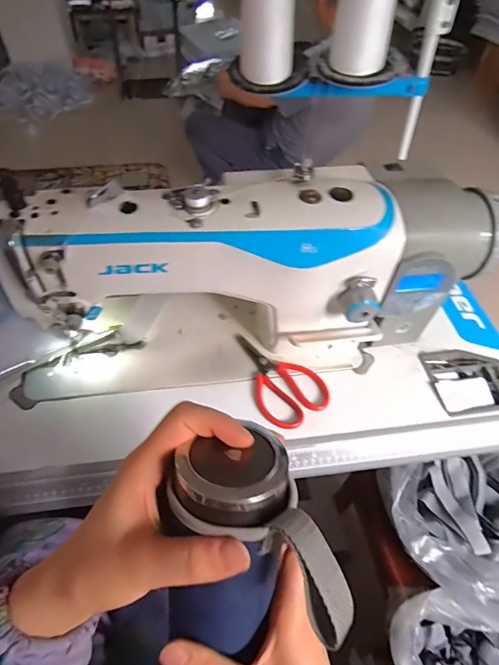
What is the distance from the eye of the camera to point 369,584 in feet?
3.432

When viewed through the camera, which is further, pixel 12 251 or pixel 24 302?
pixel 24 302

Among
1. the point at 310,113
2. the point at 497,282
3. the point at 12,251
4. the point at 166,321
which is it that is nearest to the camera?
the point at 12,251

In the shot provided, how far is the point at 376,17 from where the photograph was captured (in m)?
0.542

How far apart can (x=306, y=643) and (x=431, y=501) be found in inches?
19.74

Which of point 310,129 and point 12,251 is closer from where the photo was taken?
point 12,251

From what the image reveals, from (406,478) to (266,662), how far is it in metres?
0.488

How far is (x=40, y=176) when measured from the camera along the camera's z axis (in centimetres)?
82.6

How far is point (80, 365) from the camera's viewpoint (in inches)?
22.50

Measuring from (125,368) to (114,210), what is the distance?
0.244m

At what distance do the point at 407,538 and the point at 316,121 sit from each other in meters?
1.423

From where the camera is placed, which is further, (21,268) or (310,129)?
(310,129)

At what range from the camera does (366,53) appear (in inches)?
22.51

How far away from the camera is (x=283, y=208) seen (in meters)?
0.433

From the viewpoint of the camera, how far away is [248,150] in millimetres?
2070

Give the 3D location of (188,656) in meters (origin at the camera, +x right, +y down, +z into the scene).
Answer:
(-0.036, 0.190, 0.243)

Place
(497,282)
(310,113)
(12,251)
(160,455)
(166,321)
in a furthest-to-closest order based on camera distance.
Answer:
(497,282) → (310,113) → (166,321) → (12,251) → (160,455)

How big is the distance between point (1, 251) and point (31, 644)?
1.054 feet

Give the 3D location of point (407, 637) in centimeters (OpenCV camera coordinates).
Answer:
(23.0, 44.4, 61.4)

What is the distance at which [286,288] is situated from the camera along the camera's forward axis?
0.486 m

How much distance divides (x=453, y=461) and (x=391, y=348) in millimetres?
259

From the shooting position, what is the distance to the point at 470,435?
546 mm

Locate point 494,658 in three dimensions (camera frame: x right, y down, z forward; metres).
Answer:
(0.368, 0.488, 0.638)
